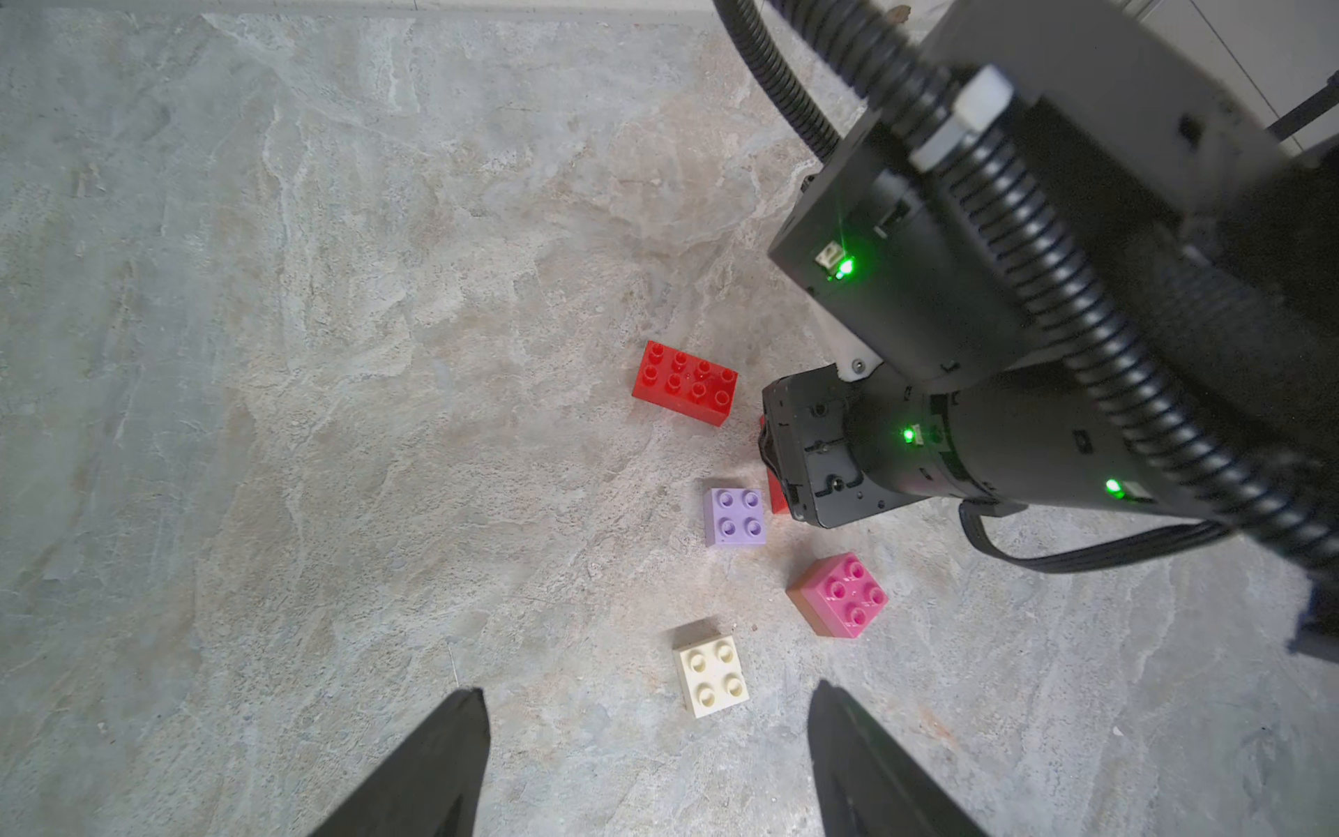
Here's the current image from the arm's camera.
Prompt: If the gripper fingers can only open to 0.02 m, is the lilac brick at (733, 517) narrow enough to fit between them?
Response: no

Prompt: Tell me the move, in the camera's own directions (left/right, up/down, forward/back), that brings the oblong red brick at (684, 382) to where the lilac brick at (733, 517) is. [m]
Response: right: 0.027 m / down: 0.075 m / back: 0.020 m

Prompt: In camera-relative terms, what left/right, up/down and forward/back movement carries the oblong red brick at (684, 382) to the position of the brown brick at (805, 608)? [m]
Response: right: 0.069 m / down: 0.125 m / back: 0.021 m

Prompt: Is the cream brick at (713, 674) too wide for a 0.064 m grip?
Response: no

Prompt: Starting from the oblong red brick at (684, 382), which way in the image do you go to reach the cream brick at (713, 674): up or down?
Response: down

